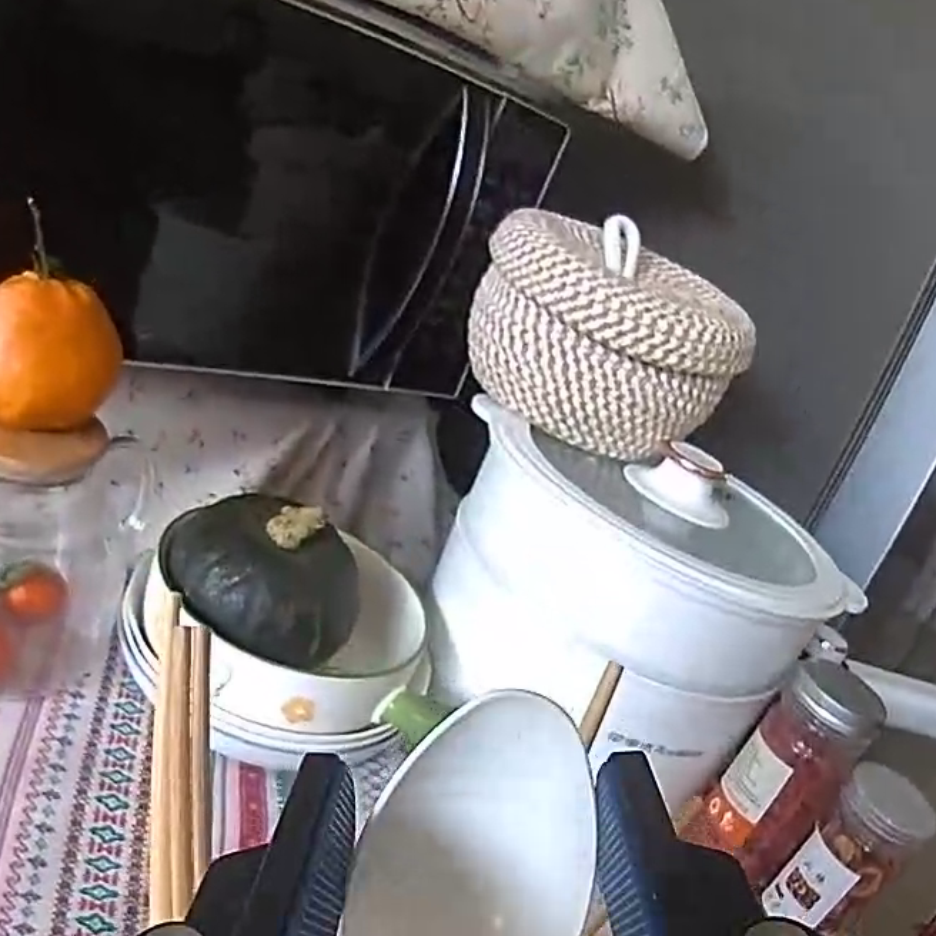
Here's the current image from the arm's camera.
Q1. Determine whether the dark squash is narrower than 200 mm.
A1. yes

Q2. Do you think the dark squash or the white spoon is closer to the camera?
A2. the white spoon

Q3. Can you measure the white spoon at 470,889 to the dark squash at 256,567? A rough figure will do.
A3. about 314 mm

